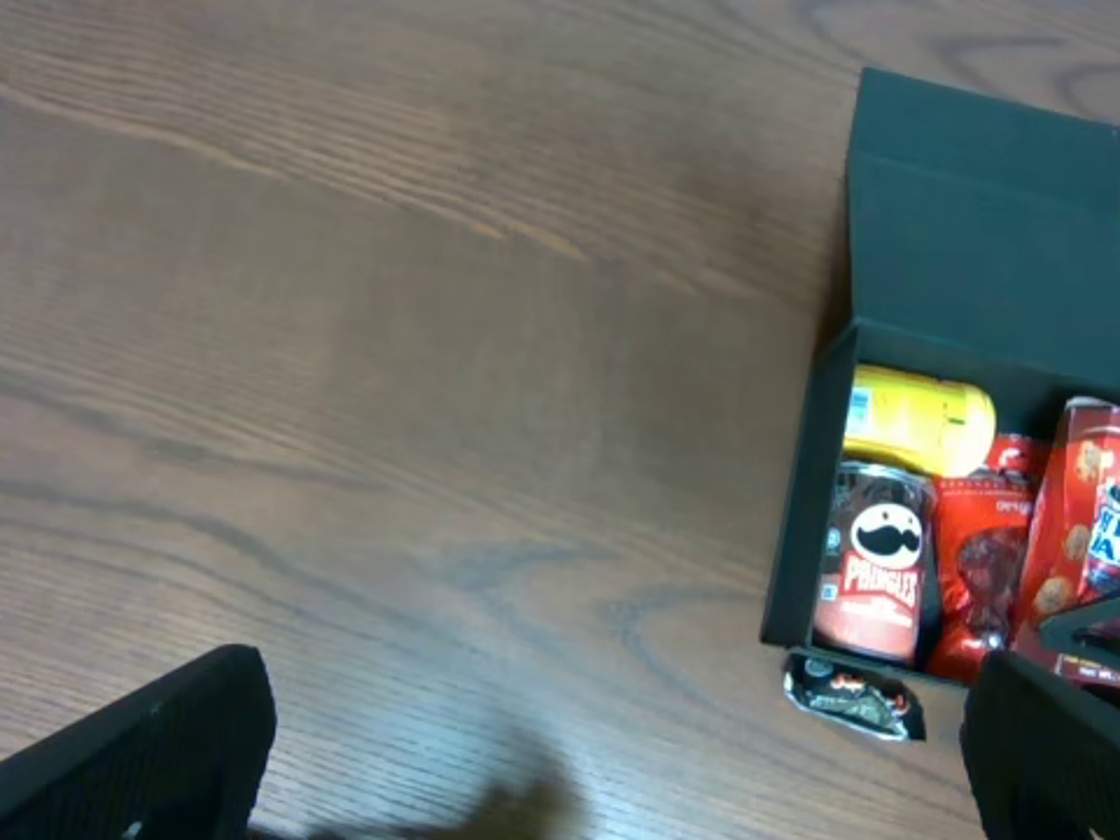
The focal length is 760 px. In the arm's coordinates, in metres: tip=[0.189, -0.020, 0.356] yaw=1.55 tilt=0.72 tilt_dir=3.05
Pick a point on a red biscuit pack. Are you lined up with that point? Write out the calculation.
Red biscuit pack: at (1111, 500)
Going straight down, the gripper lands at: (567, 633)
Offset right in the picture: about 0.280 m
Offset up in the picture: about 0.071 m
Picture right, in the arm's axes = (cos(yaw), sin(yaw)) = (cos(1.55), sin(1.55)) = (0.021, 1.000)
Picture up, in the arm's axes = (-sin(yaw), cos(yaw)) = (-1.000, 0.021)
Move = offset right * picture right + offset up * picture up = 0.280 * (0.021, 1.000) + 0.071 * (-1.000, 0.021) = (-0.065, 0.281) m
Target = tip + move = (0.189, -0.020) + (-0.065, 0.281) = (0.124, 0.261) m
Distance to move = sqrt((-0.065)^2 + 0.281^2) = 0.288 m
Lined up (within 0.02 m)? 0.288 >= 0.02, so no
